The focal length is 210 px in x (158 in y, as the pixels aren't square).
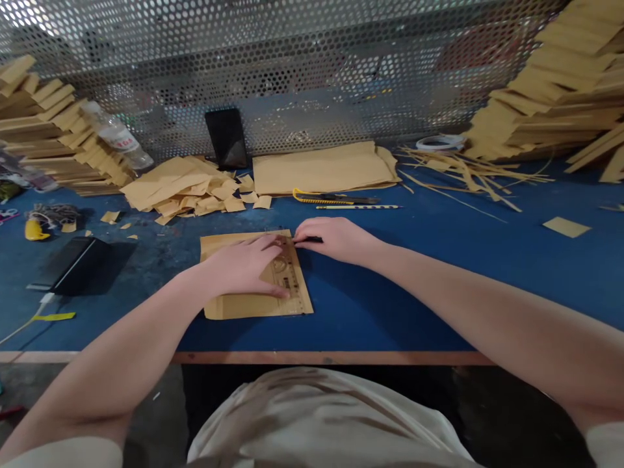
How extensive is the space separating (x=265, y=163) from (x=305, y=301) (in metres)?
0.44

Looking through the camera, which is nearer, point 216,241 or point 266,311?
point 266,311

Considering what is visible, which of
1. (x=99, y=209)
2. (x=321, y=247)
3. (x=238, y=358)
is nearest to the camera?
(x=238, y=358)

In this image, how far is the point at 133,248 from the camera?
330mm

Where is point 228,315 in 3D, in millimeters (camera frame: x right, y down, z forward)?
(-115, 153, 271)

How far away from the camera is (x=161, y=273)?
0.30 m

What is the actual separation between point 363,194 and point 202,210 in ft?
1.10

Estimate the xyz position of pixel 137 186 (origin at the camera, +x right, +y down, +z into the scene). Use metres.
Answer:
(-0.397, -0.148, 0.392)

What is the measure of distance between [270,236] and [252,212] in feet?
0.38

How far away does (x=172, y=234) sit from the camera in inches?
14.23

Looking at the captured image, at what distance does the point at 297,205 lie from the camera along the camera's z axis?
43.8 cm

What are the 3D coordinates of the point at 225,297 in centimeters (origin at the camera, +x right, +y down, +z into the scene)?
(-12.7, 12.9, 29.2)

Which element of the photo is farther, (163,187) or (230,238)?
(163,187)

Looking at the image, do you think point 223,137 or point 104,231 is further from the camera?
point 223,137

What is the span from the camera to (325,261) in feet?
1.10

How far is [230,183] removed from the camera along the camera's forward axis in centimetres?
44.8

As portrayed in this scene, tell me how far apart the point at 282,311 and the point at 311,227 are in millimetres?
165

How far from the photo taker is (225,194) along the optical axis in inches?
16.83

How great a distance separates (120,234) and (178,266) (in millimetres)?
189

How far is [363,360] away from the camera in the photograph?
0.891ft

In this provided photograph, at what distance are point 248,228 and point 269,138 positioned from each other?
1.425ft

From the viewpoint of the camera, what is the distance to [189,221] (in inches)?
15.31

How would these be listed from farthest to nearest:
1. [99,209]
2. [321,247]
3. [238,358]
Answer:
1. [99,209]
2. [321,247]
3. [238,358]
